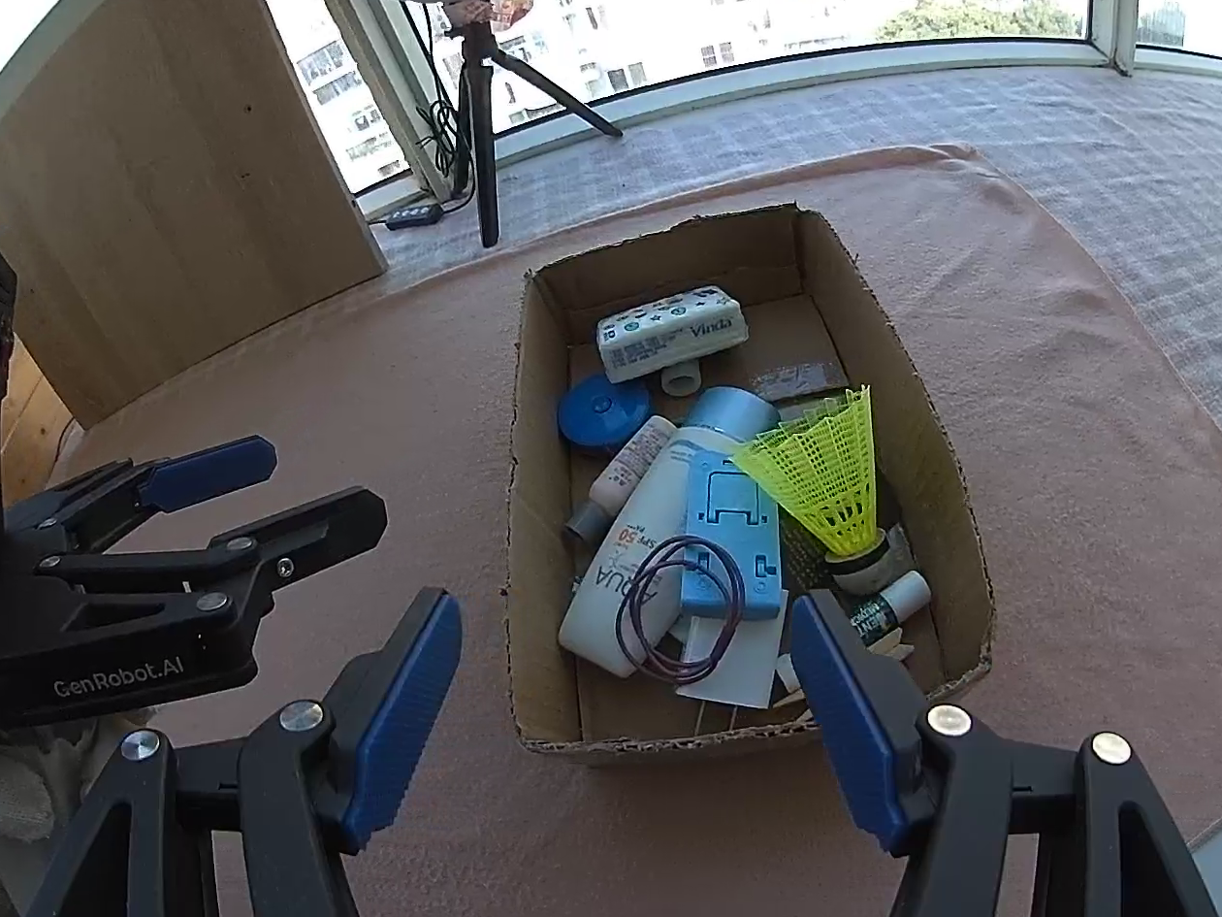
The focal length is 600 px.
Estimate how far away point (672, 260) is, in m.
0.329
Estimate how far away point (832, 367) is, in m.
0.302
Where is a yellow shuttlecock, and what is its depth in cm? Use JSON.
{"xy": [825, 467], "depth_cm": 20.6}
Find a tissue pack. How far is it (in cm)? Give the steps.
Pixel: (671, 336)
Edges: (599, 355), (741, 308)
Apparent size = √((741 - 599)² + (355 - 308)²) = 150 px
True size ≈ 7.5 cm
Distance from the camera = focal length × true size / apparent size = 600 × 7.5 / 150 = 30.0 cm
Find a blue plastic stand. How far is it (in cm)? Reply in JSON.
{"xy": [731, 534], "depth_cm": 22.3}
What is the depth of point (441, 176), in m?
0.546
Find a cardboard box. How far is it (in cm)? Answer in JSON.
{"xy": [537, 448], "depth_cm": 27.8}
